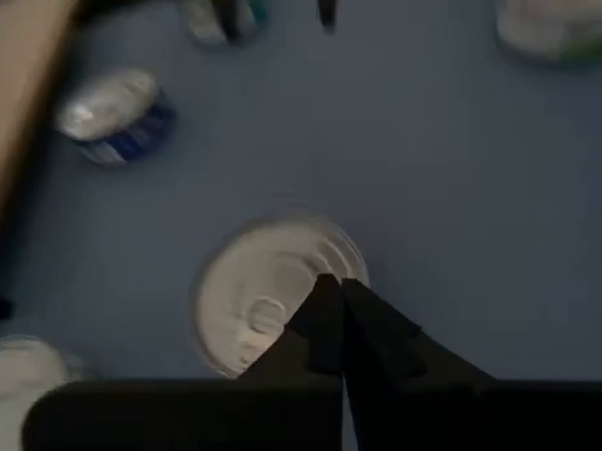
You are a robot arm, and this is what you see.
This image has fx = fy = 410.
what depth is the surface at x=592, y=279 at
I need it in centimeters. 18.7 cm
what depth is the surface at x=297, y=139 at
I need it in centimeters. 29.0 cm
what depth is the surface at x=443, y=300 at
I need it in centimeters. 19.8 cm
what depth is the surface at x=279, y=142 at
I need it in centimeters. 29.2 cm
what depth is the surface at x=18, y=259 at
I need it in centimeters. 28.7 cm
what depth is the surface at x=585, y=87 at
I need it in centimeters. 25.4 cm
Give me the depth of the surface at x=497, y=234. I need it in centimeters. 21.1 cm
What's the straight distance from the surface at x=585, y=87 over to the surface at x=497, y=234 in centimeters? 12.9 cm
